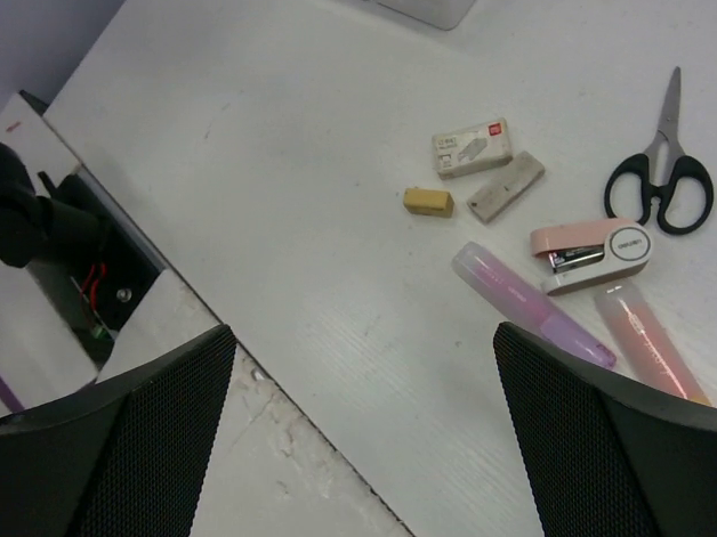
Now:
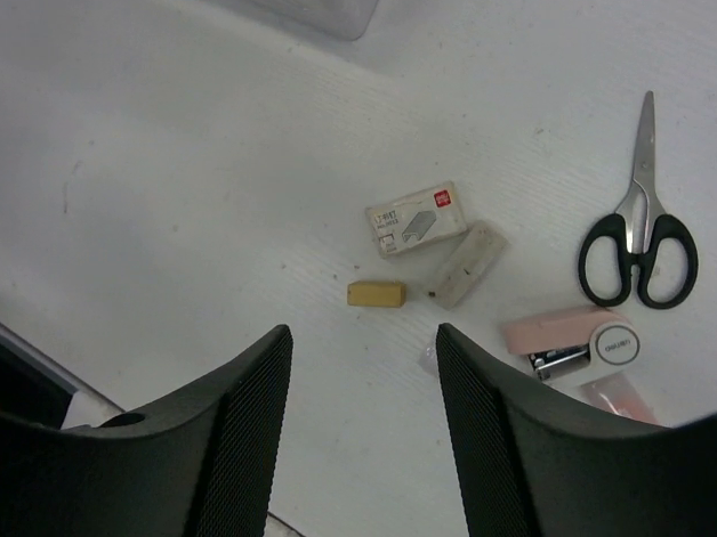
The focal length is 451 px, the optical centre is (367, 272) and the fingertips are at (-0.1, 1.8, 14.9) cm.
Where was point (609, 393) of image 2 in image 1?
[621, 300]
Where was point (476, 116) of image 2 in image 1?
[532, 82]
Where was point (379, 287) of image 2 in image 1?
[430, 191]
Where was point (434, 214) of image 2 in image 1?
[486, 141]
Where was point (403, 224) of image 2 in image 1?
[460, 147]
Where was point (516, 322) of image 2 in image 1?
[544, 228]
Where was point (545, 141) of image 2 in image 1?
[586, 101]
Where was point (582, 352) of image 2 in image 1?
[598, 254]
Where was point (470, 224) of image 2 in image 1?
[515, 154]
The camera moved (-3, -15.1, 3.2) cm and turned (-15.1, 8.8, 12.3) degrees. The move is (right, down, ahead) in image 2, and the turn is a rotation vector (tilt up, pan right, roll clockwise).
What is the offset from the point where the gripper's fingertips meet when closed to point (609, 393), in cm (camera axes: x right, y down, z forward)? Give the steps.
Match in image 1: (621, 300)
Lens distortion: small
With the camera's turn undone = (621, 300) rotated by (15.1, -8.8, -12.3) degrees = (531, 137)
Disparity in y = 137 - 393 = -256 px
Pixels from centre = 137 - 272 = -135 px
Depth = (focal length · move down - pixels from centre · move ahead) / disparity = (451 · (-15.1) - (-135) · 3.2) / (-256) = (-6810.1 - (-432)) / (-256) = -6378.1 / (-256) = 24.9 cm
Right of the camera ≈ 13.5 cm
Down from the camera ≈ 6.8 cm
From the fingertips = (right, down, depth) - fingertips = (13.5, 6.8, 24.9) - (-0.1, 1.8, 14.9) = (13.6, 5.0, 10.0) cm
Between the fingers? no
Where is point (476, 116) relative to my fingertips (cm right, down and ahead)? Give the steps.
Match in image 1: (532, 82)
Lens distortion: small
With the camera's turn undone = (532, 82) rotated by (15.1, -8.8, -12.3) degrees = (416, -97)
Disparity in y = -97 - 116 = -213 px
Pixels from centre = -97 - 272 = -369 px
Depth = (focal length · move down - pixels from centre · move ahead) / disparity = (451 · (-15.1) - (-369) · 3.2) / (-213) = (-6810.1 - (-1180.8)) / (-213) = -5629.3 / (-213) = 26.4 cm
Right of the camera = (x - centre x) · depth / focal length = (476 - 367) · 26.4 / 451 = 6.4 cm
Down from the camera = (y - centre y) · depth / focal length = (116 - 272) · 26.4 / 451 = -9.1 cm
From the fingertips = (right, down, depth) - fingertips = (6.4, -9.1, 26.4) - (-0.1, 1.8, 14.9) = (6.5, -10.9, 11.5) cm
Between the fingers? no
